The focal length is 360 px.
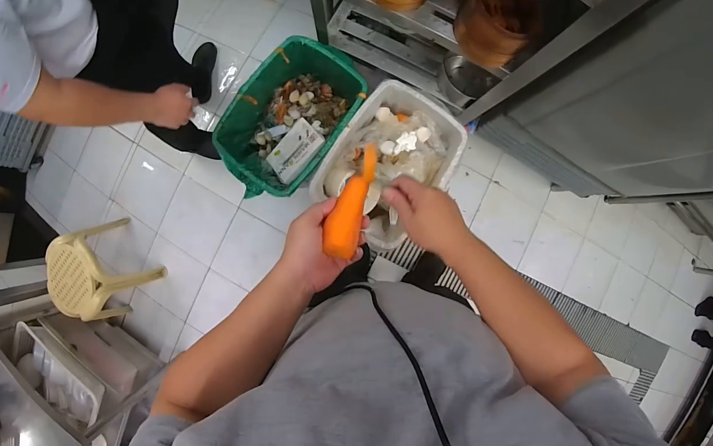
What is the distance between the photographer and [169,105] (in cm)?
64.9

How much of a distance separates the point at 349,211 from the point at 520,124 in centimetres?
72.4

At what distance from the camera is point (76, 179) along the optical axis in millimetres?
1355

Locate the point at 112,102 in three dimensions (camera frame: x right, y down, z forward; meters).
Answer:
(-0.489, -0.222, 0.563)

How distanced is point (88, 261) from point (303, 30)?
4.459 ft

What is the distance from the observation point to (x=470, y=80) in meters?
0.948

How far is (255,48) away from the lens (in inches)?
56.04

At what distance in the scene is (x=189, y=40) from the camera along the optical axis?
1.395 metres

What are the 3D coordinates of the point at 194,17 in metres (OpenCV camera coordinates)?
(-0.802, -0.982, 1.410)

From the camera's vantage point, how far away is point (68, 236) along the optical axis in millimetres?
1039

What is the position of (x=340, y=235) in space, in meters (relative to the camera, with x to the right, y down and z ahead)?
(-0.021, 0.016, 0.466)

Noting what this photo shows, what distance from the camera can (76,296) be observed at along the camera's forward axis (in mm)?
995

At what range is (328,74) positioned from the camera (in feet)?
3.518

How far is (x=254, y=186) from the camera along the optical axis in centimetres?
93.5

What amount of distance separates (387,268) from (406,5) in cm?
105.0

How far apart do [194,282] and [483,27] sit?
1.464 m

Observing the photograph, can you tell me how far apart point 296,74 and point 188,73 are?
2.187ft
